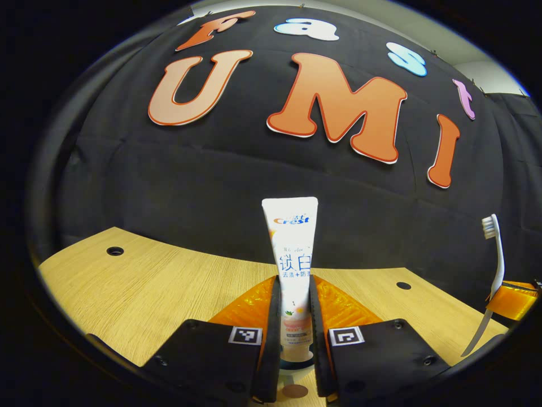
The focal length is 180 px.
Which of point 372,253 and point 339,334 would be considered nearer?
point 339,334

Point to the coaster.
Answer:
(294, 390)

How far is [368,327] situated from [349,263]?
531 millimetres

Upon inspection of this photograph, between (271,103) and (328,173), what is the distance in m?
0.263

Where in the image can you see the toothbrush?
[500, 262]

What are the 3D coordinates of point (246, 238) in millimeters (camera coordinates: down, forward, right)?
(112, 499, -71)

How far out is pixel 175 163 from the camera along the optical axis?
0.448 m

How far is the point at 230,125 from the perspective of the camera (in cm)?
42.7

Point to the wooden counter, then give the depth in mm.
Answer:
[159,289], 290 mm

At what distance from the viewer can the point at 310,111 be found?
0.409m

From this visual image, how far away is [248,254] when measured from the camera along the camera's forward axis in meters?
0.512

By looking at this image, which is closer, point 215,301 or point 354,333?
point 354,333

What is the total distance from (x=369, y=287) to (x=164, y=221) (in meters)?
0.651

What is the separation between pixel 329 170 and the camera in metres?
0.452

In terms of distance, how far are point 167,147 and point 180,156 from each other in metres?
0.059

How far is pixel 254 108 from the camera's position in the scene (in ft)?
1.358

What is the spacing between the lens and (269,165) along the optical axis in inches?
17.83

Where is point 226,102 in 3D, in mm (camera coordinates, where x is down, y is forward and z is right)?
(-307, 409, -131)

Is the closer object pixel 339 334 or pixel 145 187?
pixel 339 334

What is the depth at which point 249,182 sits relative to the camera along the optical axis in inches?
18.23
